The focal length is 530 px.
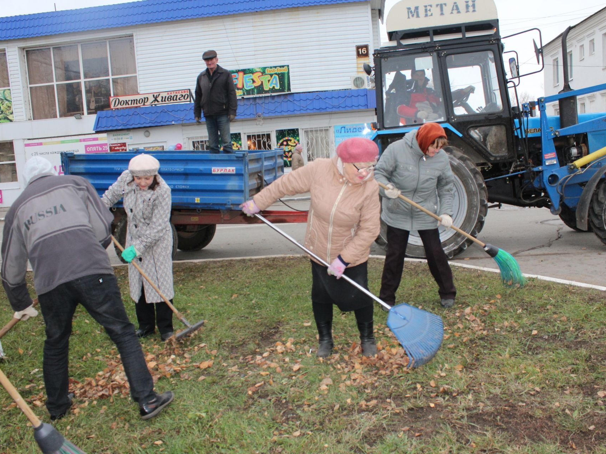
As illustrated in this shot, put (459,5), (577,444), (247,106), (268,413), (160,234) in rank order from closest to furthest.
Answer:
(577,444) → (268,413) → (160,234) → (459,5) → (247,106)

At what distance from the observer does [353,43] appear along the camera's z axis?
60.7 feet

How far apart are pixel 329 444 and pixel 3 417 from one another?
2.28m

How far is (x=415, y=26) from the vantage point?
7087 mm

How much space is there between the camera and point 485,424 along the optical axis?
3.06 meters

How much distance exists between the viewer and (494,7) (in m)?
6.85

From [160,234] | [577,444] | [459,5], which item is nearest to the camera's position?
[577,444]

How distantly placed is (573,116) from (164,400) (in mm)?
6583

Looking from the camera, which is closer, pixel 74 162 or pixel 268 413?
pixel 268 413

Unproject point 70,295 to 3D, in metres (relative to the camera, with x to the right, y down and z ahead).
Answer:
(-1.42, 0.42, 3.26)

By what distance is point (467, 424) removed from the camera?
3.08m

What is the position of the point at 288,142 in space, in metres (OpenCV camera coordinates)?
(-0.52, -3.05, 19.00)

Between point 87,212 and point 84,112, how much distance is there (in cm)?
1941

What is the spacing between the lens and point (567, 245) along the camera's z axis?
25.0 feet

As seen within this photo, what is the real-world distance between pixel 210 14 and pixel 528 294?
16739mm

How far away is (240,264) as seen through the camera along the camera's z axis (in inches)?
294

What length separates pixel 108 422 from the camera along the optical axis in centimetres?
346

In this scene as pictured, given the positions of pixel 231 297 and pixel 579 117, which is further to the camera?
pixel 579 117

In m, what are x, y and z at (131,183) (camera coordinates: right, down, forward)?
(-1.45, -0.37, 4.50)

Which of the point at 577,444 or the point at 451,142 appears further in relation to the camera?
the point at 451,142

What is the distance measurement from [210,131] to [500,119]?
4.22 meters

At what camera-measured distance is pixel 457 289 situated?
5.58m

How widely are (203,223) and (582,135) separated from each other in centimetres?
553
